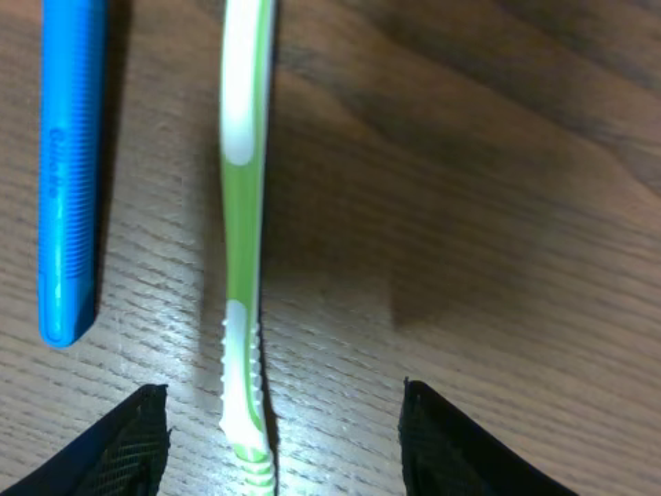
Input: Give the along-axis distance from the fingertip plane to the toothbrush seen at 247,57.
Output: 0.032 meters
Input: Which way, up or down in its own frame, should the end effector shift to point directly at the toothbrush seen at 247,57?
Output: Up
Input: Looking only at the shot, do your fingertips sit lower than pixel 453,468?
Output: No
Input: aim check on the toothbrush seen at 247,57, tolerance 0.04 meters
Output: No
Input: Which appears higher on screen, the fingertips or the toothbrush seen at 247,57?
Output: The toothbrush seen at 247,57
